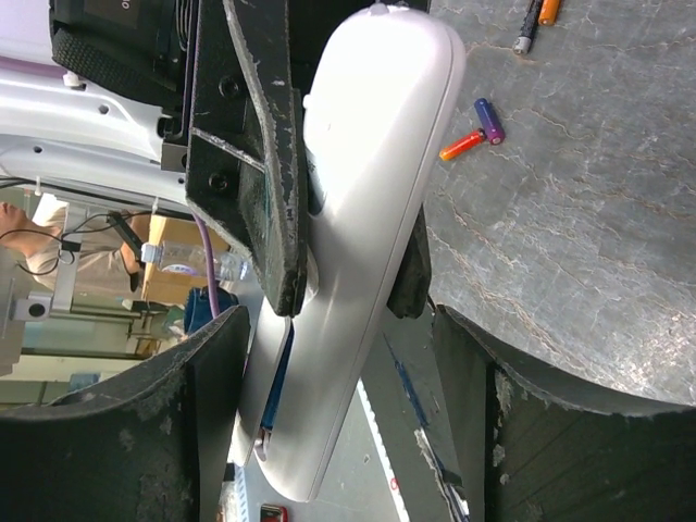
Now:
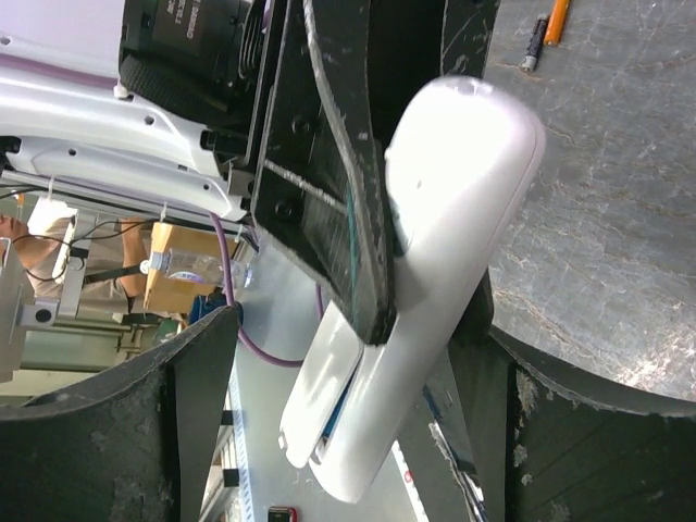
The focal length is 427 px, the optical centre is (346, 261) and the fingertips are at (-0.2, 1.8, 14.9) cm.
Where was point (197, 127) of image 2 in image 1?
[151, 113]
